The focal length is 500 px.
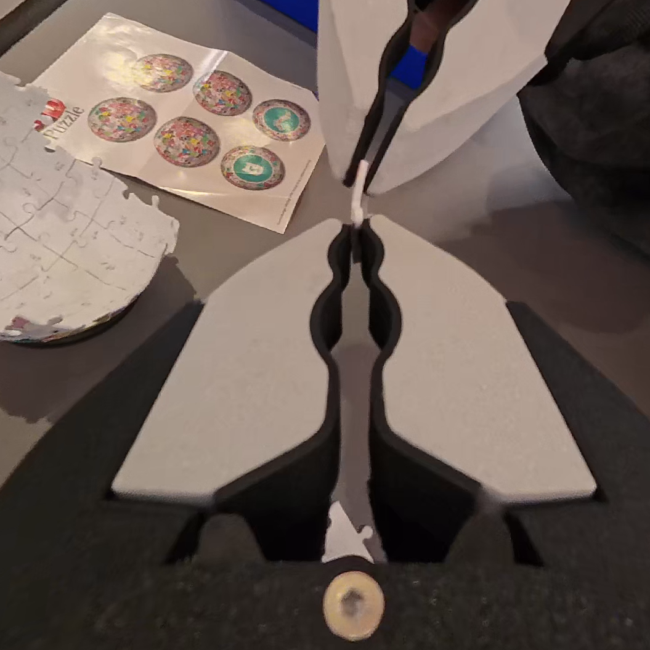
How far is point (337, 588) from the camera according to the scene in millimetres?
55

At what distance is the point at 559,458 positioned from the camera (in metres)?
0.068

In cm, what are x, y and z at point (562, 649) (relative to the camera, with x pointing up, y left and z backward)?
(-3.0, -2.2, -4.9)

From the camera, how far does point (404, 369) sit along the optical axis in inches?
3.20

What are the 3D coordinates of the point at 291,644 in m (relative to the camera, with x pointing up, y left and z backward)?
(-0.029, 0.003, -0.051)

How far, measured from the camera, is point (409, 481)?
7.2 cm

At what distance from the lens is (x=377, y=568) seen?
0.182ft

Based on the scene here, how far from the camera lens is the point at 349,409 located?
11.84 inches

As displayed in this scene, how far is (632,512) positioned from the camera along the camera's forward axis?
0.062m

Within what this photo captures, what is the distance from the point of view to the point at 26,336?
0.228 metres

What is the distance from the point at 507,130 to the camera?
0.425 meters
